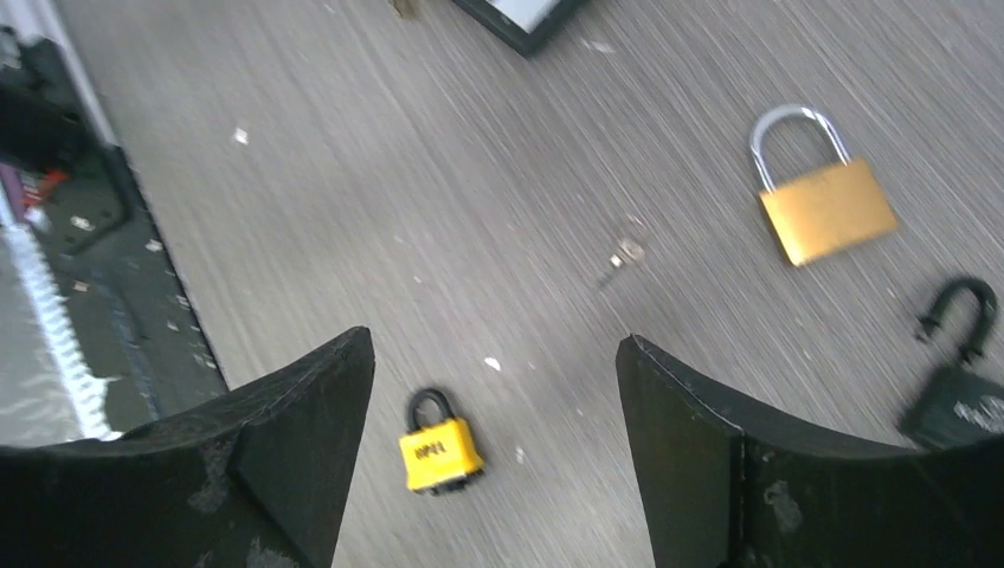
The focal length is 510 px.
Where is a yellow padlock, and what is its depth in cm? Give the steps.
Position in the image: (828, 210)
Opposite edges: (781, 107), (846, 247)
Size in pixels = √((846 - 781)² + (247 - 107)²) = 154 px
Physical size ≈ 10.1 cm
Depth = focal length · physical size / size in pixels = 510 · 10.1 / 154 = 33.4 cm
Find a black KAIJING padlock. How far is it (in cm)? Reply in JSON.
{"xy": [953, 419], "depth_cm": 28.6}
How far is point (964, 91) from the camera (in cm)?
32.5
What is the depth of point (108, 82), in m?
0.451
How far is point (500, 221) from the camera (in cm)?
37.2
